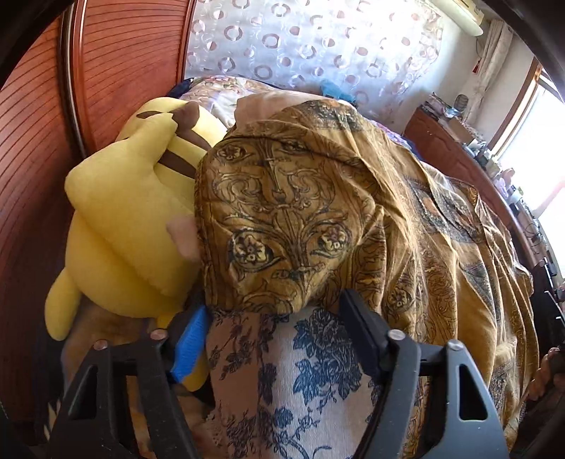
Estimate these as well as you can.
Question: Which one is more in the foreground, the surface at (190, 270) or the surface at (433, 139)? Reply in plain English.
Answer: The surface at (190, 270).

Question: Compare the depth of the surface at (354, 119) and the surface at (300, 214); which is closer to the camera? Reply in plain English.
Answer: That's the surface at (300, 214).

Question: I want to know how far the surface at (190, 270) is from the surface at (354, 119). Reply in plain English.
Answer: 0.24 m

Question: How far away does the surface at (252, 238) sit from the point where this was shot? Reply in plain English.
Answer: It's 0.10 m away.

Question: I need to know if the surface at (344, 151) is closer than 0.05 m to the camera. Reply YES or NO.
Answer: NO.

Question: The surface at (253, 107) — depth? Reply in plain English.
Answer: Its depth is about 0.20 m.

